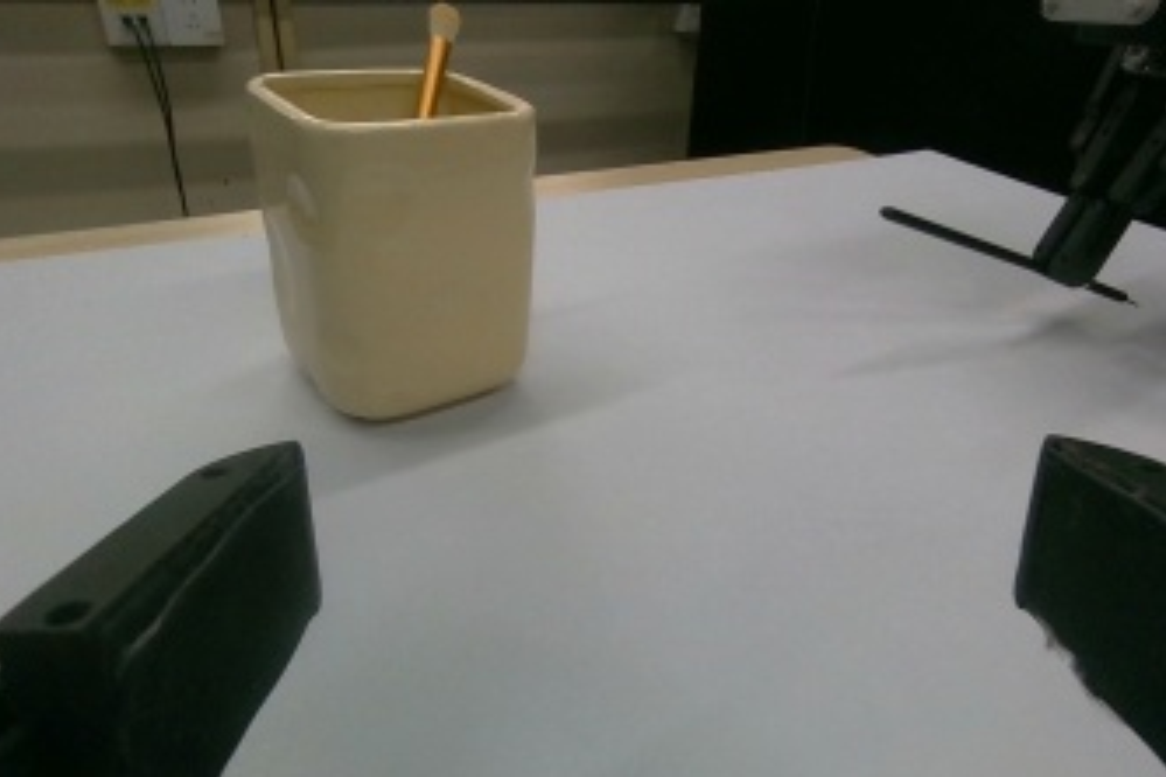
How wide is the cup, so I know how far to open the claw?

9.3 cm

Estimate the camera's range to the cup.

23.8 cm

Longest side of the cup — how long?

13.7 cm

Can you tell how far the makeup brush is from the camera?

29.5 cm

